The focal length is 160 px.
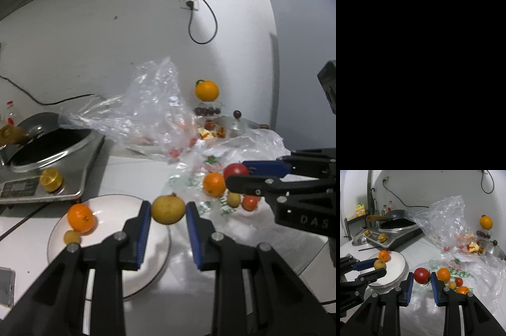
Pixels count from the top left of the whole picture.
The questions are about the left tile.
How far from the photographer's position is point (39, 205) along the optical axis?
26.1cm

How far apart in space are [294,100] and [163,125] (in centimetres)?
59.7

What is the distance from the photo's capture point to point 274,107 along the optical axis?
0.815 meters

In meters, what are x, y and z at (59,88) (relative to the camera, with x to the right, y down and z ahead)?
(-0.456, -0.333, 0.483)

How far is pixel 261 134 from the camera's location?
1.111 feet

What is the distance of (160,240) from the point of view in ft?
0.619

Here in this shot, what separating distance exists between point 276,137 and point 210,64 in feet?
1.681

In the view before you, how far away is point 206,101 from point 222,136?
0.192 m

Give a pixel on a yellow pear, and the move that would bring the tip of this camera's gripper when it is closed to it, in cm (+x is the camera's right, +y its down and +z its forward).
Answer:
(168, 213), offset (0.1, -0.1, -1.9)

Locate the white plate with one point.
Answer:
[106, 215]

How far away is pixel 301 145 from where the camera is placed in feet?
1.670

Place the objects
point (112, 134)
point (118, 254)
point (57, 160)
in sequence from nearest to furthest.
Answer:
point (118, 254)
point (57, 160)
point (112, 134)

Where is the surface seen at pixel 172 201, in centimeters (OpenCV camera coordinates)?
(0.4, 2.5, 11.6)

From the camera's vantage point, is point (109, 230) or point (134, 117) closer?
point (109, 230)

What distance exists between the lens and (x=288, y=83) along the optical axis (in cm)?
46.8

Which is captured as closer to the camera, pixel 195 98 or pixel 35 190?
pixel 35 190

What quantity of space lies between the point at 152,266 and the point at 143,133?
0.327 metres

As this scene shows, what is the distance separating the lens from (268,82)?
2.360ft

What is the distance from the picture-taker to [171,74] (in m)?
0.375
